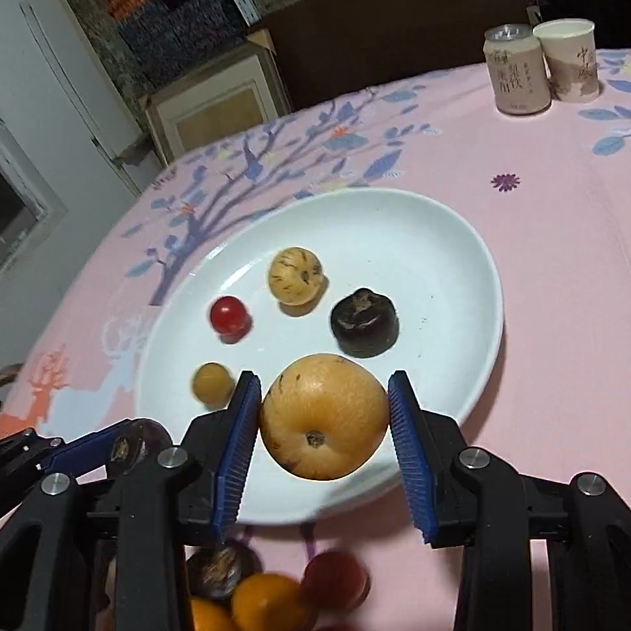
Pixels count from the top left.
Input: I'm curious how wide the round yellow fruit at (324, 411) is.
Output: approximately 1.5 in
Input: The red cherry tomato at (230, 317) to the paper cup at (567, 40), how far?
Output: approximately 16.3 in
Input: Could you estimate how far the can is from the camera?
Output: approximately 12.7 in
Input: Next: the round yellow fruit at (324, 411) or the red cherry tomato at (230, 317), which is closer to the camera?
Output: the round yellow fruit
